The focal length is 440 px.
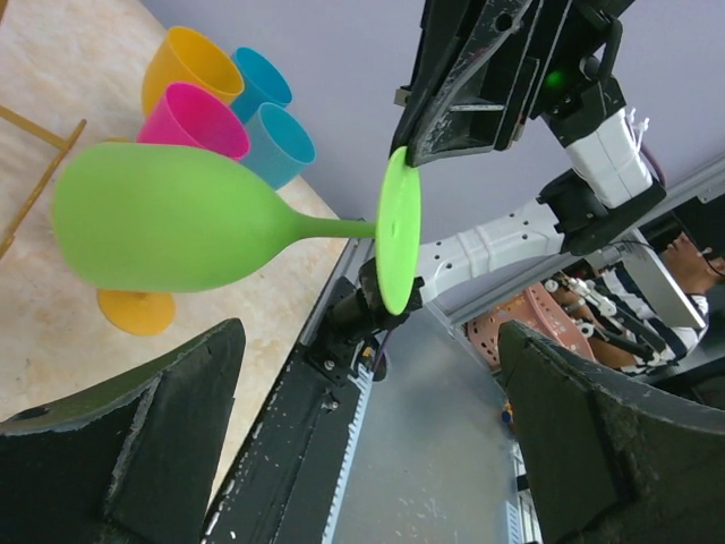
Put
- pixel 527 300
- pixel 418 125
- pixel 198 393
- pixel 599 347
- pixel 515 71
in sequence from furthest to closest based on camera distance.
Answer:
pixel 599 347 > pixel 527 300 > pixel 515 71 > pixel 418 125 > pixel 198 393

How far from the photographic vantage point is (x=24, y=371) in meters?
0.328

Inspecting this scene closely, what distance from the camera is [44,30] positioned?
522 millimetres

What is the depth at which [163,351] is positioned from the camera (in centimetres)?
42.3

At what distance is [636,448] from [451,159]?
2.540 feet

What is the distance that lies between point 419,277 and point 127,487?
491 millimetres

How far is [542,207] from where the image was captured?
0.552 metres

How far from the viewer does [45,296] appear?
0.367 metres

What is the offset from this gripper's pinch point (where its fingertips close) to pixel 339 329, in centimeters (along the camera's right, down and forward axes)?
(-4.1, 5.8, 46.1)

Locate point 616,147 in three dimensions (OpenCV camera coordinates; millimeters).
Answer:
(232, -117, 410)

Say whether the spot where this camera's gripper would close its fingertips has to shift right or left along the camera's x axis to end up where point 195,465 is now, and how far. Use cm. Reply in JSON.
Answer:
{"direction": "left", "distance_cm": 4.3}

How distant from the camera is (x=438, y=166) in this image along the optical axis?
80.9cm

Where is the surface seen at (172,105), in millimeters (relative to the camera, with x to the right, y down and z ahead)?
(-172, -147, 387)

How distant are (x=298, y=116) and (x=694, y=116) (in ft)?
2.153

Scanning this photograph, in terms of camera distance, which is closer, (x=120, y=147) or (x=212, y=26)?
(x=120, y=147)

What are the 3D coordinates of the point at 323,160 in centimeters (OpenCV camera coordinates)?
(-8.5, -21.4, 84.3)

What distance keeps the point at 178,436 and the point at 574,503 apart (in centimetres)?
8.6

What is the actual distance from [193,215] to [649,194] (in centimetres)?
48.9

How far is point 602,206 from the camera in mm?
517

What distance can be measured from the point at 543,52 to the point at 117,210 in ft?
0.743

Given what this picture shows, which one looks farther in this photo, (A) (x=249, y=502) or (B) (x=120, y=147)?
(A) (x=249, y=502)

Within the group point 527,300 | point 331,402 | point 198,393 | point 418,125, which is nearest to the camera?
point 198,393

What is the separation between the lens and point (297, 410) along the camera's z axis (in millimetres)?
507

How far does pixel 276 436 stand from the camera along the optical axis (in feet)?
1.536

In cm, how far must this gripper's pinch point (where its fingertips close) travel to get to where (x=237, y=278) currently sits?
10.4

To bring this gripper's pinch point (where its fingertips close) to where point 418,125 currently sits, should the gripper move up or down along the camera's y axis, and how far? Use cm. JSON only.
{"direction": "up", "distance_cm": 8.3}

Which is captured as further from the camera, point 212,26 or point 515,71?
point 212,26
